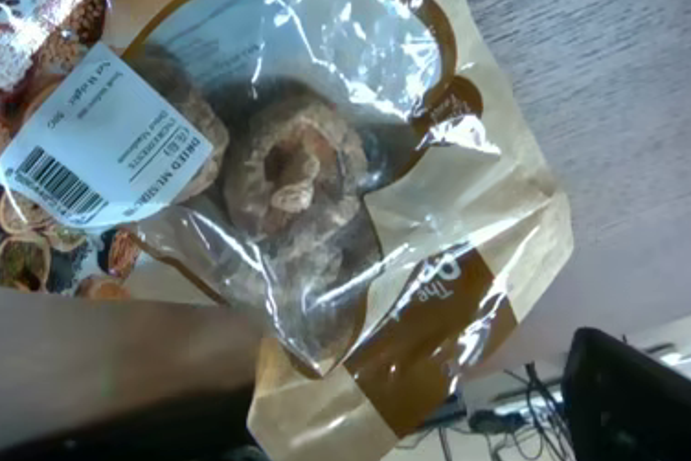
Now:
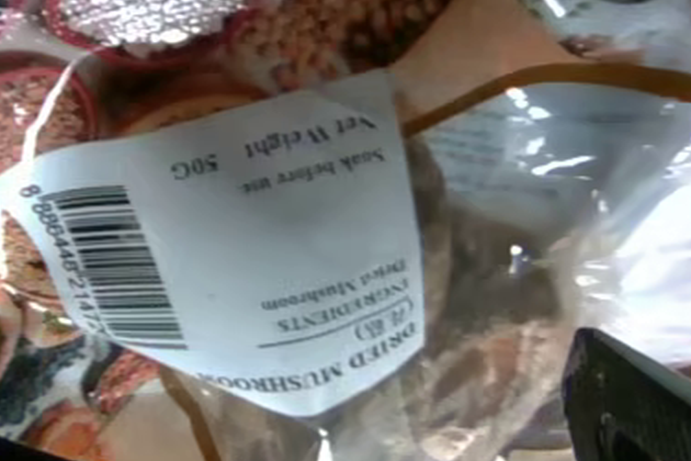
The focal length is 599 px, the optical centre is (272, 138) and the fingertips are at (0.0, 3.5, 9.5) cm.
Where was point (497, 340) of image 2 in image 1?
[285, 135]
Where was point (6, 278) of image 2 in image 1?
[27, 222]
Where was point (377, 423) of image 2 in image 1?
[238, 204]
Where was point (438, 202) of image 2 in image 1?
[176, 80]
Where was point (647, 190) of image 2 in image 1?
[280, 19]
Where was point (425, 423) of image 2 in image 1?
[266, 193]
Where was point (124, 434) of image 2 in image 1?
[136, 282]
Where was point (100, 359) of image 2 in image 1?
[101, 249]
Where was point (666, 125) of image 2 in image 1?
out of view
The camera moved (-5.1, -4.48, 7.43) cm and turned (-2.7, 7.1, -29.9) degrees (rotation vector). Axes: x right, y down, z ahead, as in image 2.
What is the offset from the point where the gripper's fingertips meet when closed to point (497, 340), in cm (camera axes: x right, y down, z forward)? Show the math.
Match in image 1: (285, 135)
Lens distortion: small
With the camera's turn undone = (285, 135) rotated by (2.7, -7.1, 29.9) degrees = (221, 96)
Shift in x = 221 - 497 = -276 px
Pixels from centre = 221 - 272 = -51 px
Depth = (focal length * move right - pixels from centre * move ahead) / shift = (599 * (-5.1) - (-51) * 7.43) / (-276) = (-3054.9 - (-378.93)) / (-276) = -2675.97 / (-276) = 9.7 cm
Right of the camera = (x - centre x) * depth / focal length = (497 - 272) * 9.7 / 599 = 3.6 cm
Down from the camera = (y - centre y) * depth / focal length = (340 - 138) * 9.7 / 599 = 3.3 cm
From the fingertips = (right, down, depth) - fingertips = (3.6, 3.3, 9.7) - (0.0, 3.5, 9.5) = (3.6, -0.2, 0.2) cm
If I closed now, would that point be between the fingertips? maybe
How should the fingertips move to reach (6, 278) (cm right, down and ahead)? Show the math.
Match in image 1: (27, 222)
Lens distortion: small
With the camera's turn undone = (27, 222) rotated by (2.7, -7.1, 29.9) degrees = (-64, 38)
Shift in y = 38 - 278 = -240 px
Pixels from centre = 38 - 138 = -100 px
Depth = (focal length * move down - pixels from centre * move ahead) / shift = (599 * (-4.48) - (-100) * 7.43) / (-240) = (-2683.52 - (-743)) / (-240) = -1940.52 / (-240) = 8.1 cm
Right of the camera = (x - centre x) * depth / focal length = (6 - 272) * 8.1 / 599 = -3.6 cm
Down from the camera = (y - centre y) * depth / focal length = (278 - 138) * 8.1 / 599 = 1.9 cm
From the fingertips = (right, down, depth) - fingertips = (-3.6, 1.9, 8.1) - (0.0, 3.5, 9.5) = (-3.6, -1.6, -1.4) cm
If I closed now, would that point be between the fingertips? no
